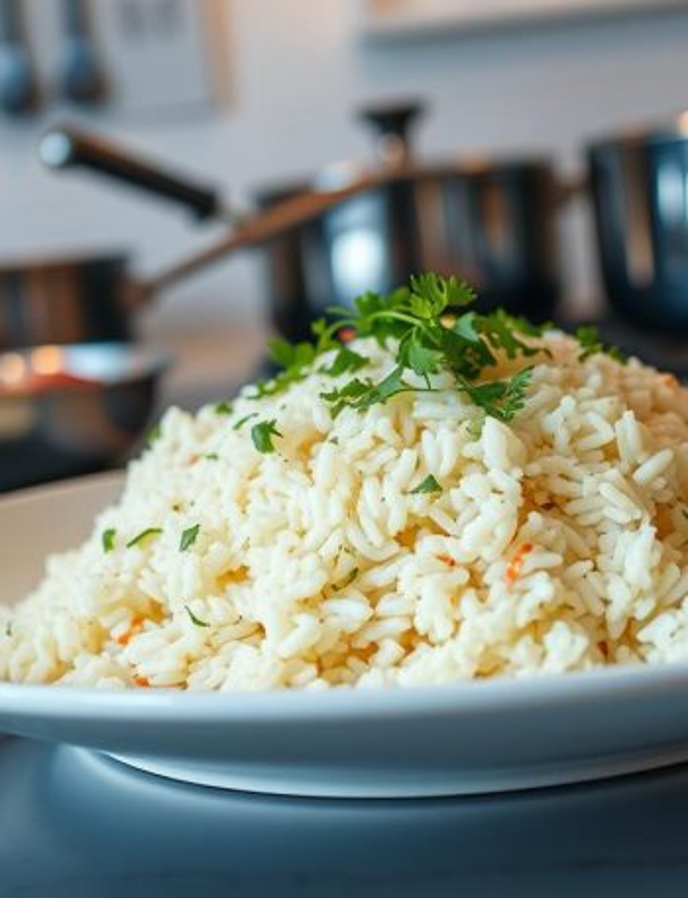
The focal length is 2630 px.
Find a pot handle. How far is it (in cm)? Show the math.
Position in the image: (124, 169)
Endpoints: (42, 138), (221, 207)
Size in pixels = √((221 - 42)² + (207 - 138)²) = 192 px
True size ≈ 14.0 cm
Distance from the camera = focal length × true size / size in pixels = 2630 × 14.0 / 192 = 191.8 cm
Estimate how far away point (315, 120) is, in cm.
241.6
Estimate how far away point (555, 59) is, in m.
2.386
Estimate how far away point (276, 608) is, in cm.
116.8
